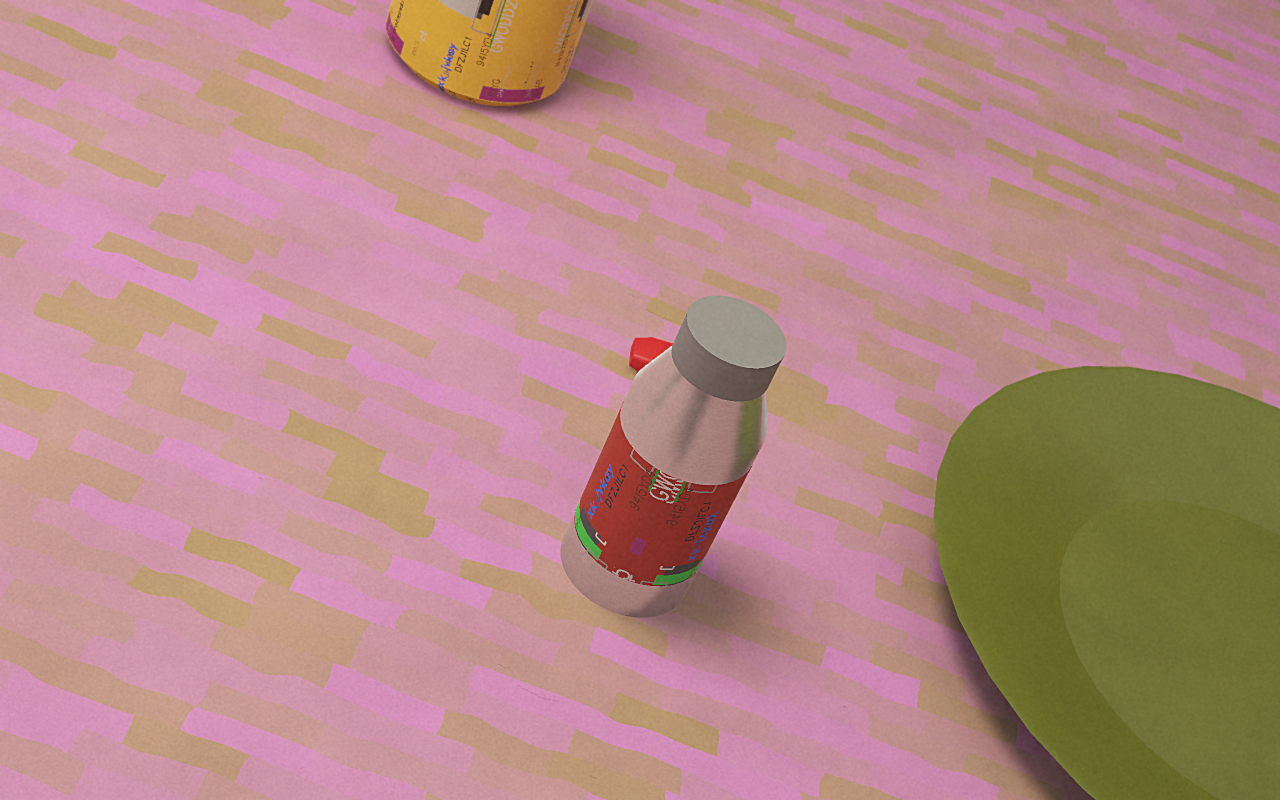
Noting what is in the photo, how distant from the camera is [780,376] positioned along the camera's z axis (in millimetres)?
708

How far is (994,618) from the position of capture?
0.626 m

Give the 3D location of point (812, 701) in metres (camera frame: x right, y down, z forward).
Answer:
(0.053, 0.092, 0.596)

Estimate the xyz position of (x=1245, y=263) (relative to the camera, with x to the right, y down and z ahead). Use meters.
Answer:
(0.273, -0.062, 0.879)

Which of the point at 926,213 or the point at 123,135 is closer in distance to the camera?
the point at 123,135

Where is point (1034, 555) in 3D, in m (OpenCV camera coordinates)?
(0.136, 0.053, 0.669)

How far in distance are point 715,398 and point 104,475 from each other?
18.1 cm

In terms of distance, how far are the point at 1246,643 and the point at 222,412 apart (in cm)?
35.8

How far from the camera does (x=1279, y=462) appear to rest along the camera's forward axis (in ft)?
2.452

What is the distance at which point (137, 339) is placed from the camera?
614mm

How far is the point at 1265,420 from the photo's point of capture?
0.756 meters

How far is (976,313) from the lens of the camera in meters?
0.779

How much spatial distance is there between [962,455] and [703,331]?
167mm

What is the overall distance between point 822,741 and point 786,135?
0.326 m

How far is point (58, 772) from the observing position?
0.493 m

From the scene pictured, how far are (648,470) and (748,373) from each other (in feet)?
0.145

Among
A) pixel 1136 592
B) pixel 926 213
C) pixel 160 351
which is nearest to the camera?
pixel 160 351

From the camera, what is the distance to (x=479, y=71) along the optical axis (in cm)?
75.4

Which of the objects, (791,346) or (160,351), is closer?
(160,351)

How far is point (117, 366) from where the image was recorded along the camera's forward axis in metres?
0.603

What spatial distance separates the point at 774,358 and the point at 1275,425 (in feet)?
0.978

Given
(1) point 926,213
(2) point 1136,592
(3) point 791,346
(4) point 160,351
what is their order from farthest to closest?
(1) point 926,213, (3) point 791,346, (2) point 1136,592, (4) point 160,351
